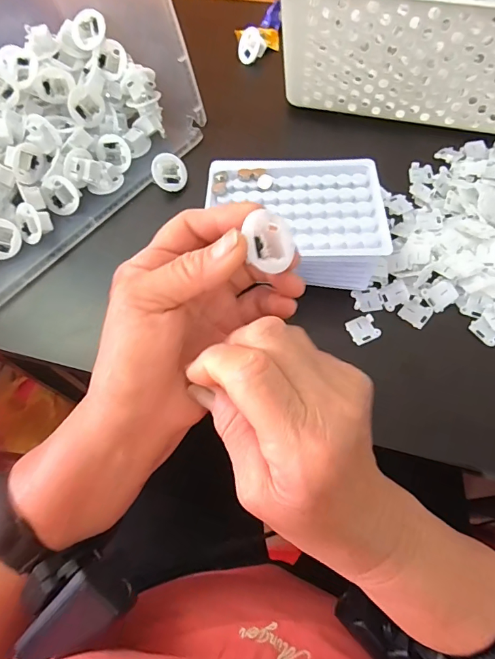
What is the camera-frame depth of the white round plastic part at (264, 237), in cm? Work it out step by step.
Edges: (267, 209), (267, 274)
Real size across the line of sight ≈ 3.4 cm
Size in the image = 274 - 209 = 65 px
Focal length ≈ 420 px
Depth = focal length * real size / size in the image = 420 * 3.4 / 65 = 22.0 cm
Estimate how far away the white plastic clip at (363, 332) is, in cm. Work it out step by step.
Edges: (346, 331), (373, 317)
Real size across the line of sight ≈ 2.3 cm
Size in the image = sqrt((373 - 346)^2 + (331 - 317)^2) = 30 px
Depth = focal length * real size / size in the image = 420 * 2.3 / 30 = 32.2 cm
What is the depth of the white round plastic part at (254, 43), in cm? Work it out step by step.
Edges: (249, 26), (249, 65)
Real size across the line of sight ≈ 4.2 cm
Size in the image = 65 - 26 = 39 px
Depth = focal length * real size / size in the image = 420 * 4.2 / 39 = 45.2 cm
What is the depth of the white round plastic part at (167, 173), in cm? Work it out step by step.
Edges: (169, 152), (169, 192)
Real size across the line of sight ≈ 3.7 cm
Size in the image = 192 - 152 = 40 px
Depth = focal length * real size / size in the image = 420 * 3.7 / 40 = 38.9 cm
